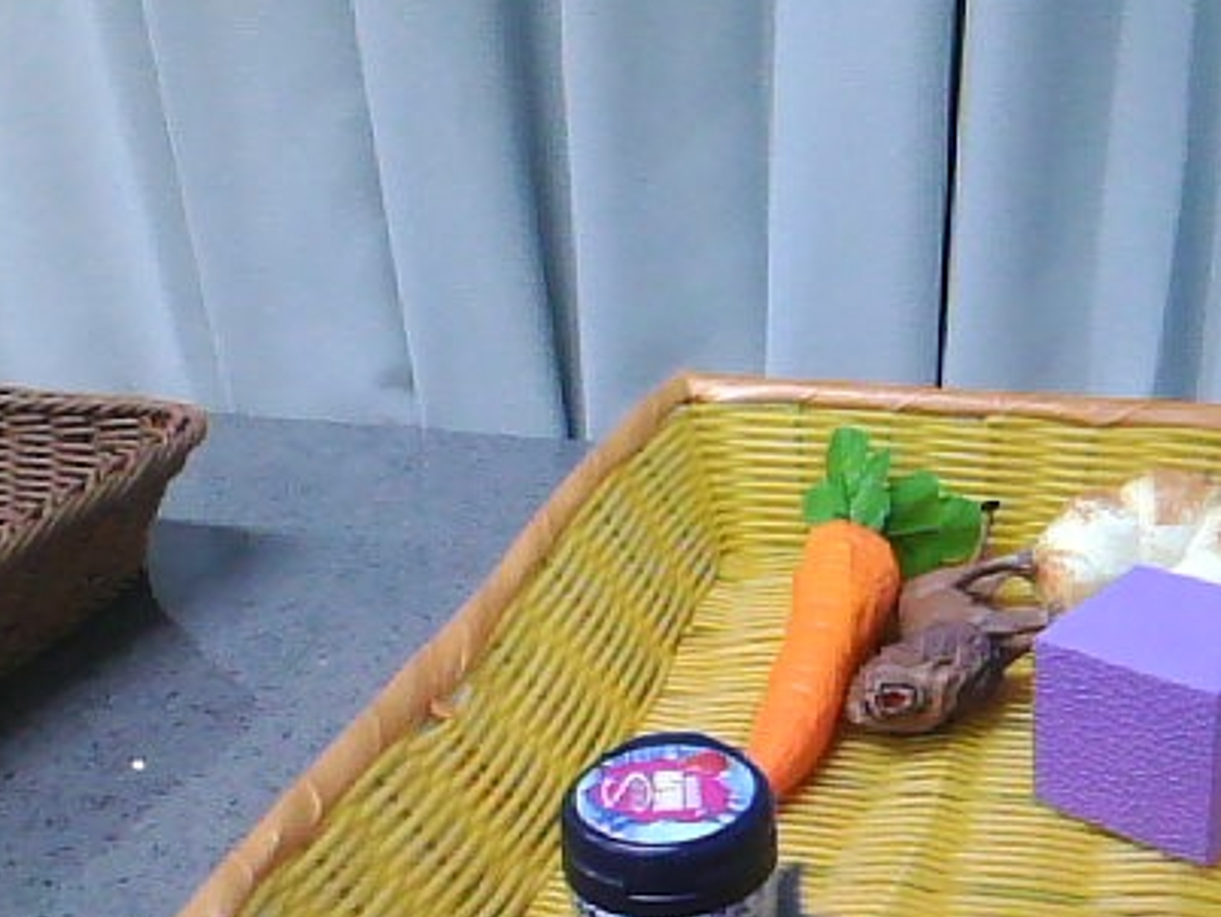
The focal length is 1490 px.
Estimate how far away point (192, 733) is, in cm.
52.8
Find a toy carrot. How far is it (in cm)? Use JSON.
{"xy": [882, 526], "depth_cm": 55.9}
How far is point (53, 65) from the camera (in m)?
0.774
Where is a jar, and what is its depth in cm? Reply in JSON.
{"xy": [672, 815], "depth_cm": 32.2}
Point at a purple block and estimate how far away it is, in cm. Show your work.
Pixel: (1173, 678)
Edges: (1137, 838), (1200, 582)
Apparent size = sqrt((1200 - 1137)**2 + (838 - 582)**2) = 264 px
Actual size ~ 8.0 cm
Depth = focal length * actual size / apparent size = 1490 * 8.0 / 264 = 45.2 cm
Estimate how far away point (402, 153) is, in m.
0.729
